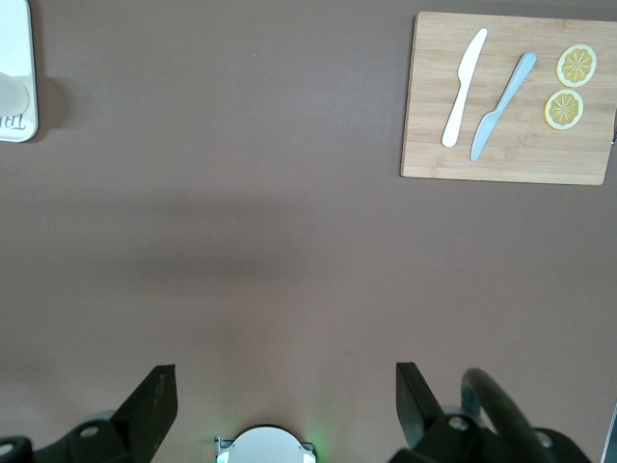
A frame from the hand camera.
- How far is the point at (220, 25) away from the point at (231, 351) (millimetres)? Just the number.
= 533
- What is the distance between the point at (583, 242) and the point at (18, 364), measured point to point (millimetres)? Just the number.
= 1018
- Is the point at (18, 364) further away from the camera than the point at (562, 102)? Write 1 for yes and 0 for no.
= 1
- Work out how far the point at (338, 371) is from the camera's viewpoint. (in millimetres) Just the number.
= 681
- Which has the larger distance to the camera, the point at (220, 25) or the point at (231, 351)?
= point at (231, 351)
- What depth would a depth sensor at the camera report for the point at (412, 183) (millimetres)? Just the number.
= 605
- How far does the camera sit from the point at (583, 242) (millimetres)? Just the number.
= 634
